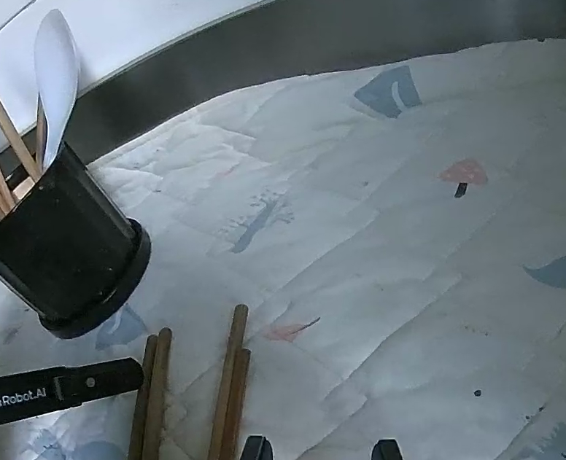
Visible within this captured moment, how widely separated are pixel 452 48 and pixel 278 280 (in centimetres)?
23.5

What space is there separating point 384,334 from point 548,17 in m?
0.299

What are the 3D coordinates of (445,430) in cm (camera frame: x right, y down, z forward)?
(6.5, 7.8, 15.7)

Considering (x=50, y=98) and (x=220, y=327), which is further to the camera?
(x=50, y=98)

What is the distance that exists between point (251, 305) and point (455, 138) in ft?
0.566

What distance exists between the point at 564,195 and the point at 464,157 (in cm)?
7.1

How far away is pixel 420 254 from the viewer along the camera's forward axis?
0.755 feet

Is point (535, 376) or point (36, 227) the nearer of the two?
point (535, 376)

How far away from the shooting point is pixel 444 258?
0.728 feet

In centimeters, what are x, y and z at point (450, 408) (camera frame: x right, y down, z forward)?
(6.9, 7.1, 16.3)

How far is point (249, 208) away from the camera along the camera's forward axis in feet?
1.051

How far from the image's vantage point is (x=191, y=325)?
0.262 meters

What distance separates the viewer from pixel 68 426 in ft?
0.801

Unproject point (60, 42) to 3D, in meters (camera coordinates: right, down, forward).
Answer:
(-0.153, -0.138, 0.266)

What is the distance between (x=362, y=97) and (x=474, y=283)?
0.180 meters

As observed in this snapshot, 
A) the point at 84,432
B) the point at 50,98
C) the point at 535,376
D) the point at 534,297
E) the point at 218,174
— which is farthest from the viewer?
the point at 218,174

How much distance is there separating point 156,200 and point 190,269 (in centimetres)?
11.6

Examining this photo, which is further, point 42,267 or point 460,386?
point 42,267

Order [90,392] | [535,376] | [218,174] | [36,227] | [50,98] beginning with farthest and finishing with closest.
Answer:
[218,174]
[50,98]
[36,227]
[90,392]
[535,376]

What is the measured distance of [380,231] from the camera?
0.829 feet

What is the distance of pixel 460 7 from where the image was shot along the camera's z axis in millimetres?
302

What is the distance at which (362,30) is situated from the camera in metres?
0.326

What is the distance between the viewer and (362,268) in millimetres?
239
